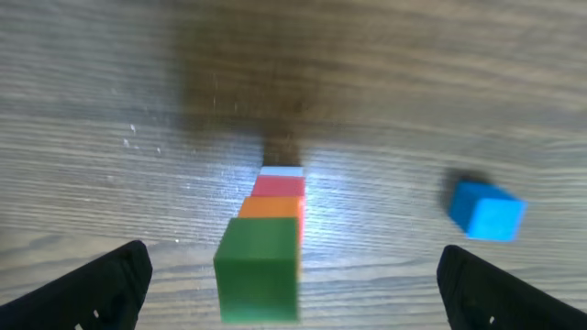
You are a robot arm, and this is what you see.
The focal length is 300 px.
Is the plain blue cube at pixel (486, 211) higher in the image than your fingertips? yes
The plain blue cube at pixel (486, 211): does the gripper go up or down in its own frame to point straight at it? down
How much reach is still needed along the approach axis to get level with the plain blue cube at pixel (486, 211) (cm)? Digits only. 6.7
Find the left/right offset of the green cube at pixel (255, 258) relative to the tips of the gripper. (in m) 0.011 left
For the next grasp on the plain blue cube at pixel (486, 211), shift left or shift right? right
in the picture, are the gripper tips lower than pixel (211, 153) yes
